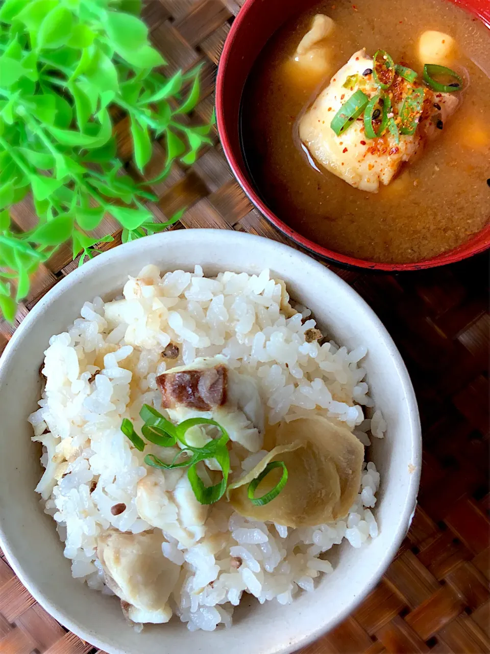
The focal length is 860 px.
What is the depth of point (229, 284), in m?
0.251
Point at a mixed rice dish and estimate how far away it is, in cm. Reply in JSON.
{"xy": [204, 445], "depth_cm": 22.0}
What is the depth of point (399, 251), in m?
0.264
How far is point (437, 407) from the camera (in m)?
0.281
